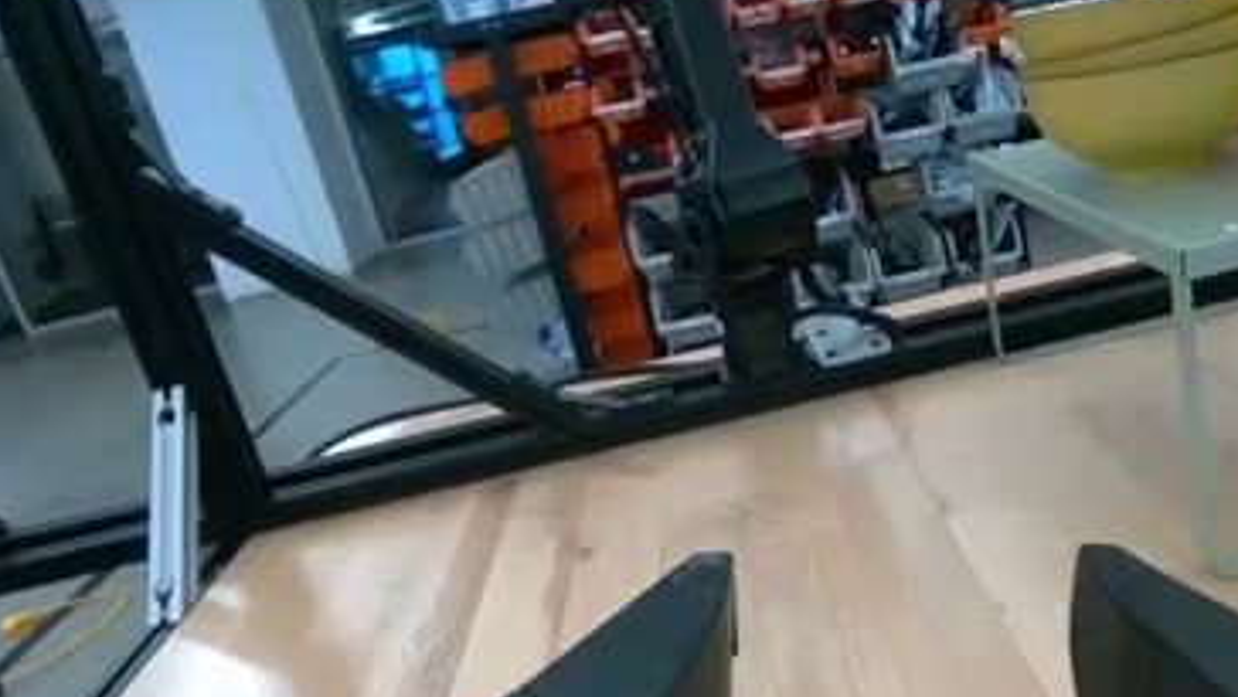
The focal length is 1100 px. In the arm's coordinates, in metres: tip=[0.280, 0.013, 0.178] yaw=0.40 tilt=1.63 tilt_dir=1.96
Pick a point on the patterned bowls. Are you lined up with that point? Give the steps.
Patterned bowls: pixel (1158, 73)
Where the gripper would land, going straight down: below the image
Gap right in the image ≈ 0.151 m
Gap up in the image ≈ 0.383 m
Image right, in the arm's axes = (cos(yaw), sin(yaw)) = (cos(0.40), sin(0.40)) = (0.921, 0.389)
Image up, in the arm's axes = (-sin(yaw), cos(yaw)) = (-0.389, 0.921)
Move = gap right × image right + gap up × image up = 0.151 × (0.921, 0.389) + 0.383 × (-0.389, 0.921) = (-0.010, 0.411) m
Goal = tip + move = (0.280, 0.013) + (-0.010, 0.411) = (0.270, 0.424) m
Distance to move = √((-0.010)² + 0.411²) = 0.411 m
Lined up (within 0.02 m)? 0.411 ≥ 0.02, so no
